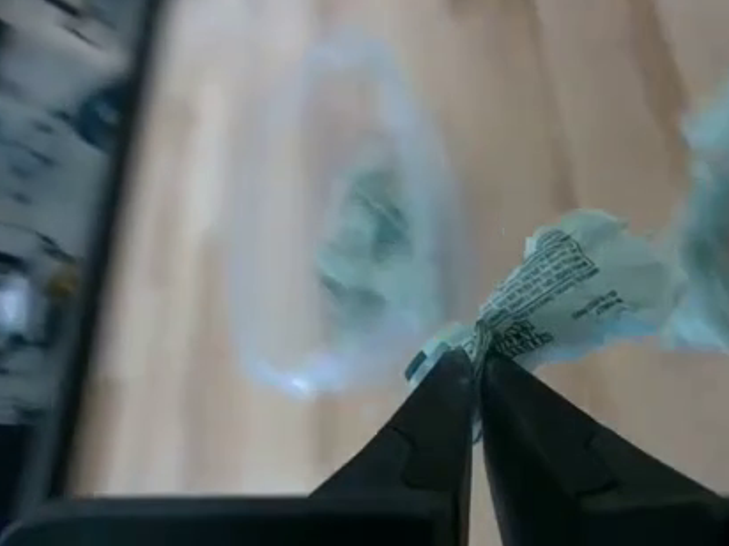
- What's the camera's distance to pixel (521, 136)?
- Around 21.9 cm.
- What's the camera's distance to pixel (406, 46)?
- Around 29.0 cm.
- What's the camera's distance to pixel (115, 359)?
- Around 39.4 cm.
- What's the camera's distance to pixel (696, 405)?
- Around 14.6 cm.
- What's the camera's distance to pixel (172, 80)?
- Around 48.9 cm.
- What's the camera's distance to pixel (616, 75)?
- Around 19.8 cm.
- What's the straight distance from pixel (115, 359) over to pixel (406, 46)?
- Around 27.2 cm.
